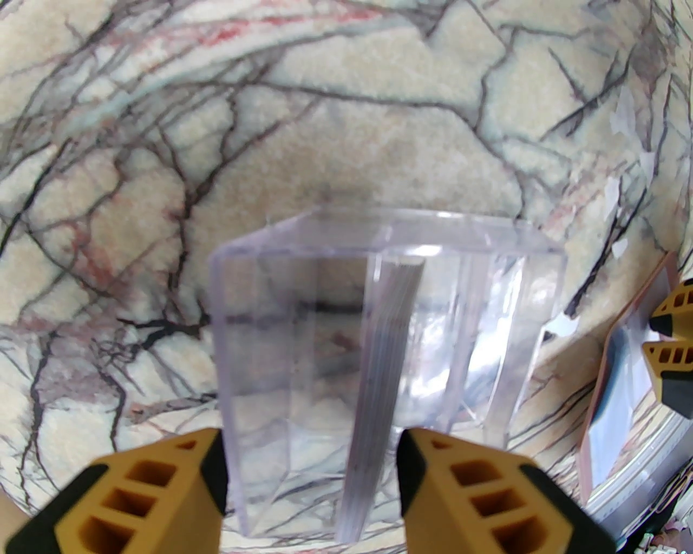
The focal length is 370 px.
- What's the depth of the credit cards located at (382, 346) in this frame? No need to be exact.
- Somewhere near 0.07 m.
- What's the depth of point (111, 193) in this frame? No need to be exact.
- Somewhere near 0.13 m.
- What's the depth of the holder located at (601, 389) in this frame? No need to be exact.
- Somewhere near 0.13 m.
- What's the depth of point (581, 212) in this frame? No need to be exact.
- Somewhere near 0.13 m.
